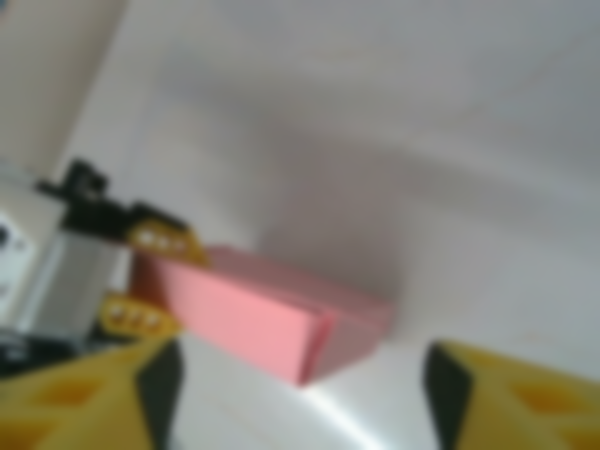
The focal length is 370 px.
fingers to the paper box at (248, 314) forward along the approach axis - 3.4 inches
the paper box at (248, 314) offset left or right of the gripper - 1.1 inches left
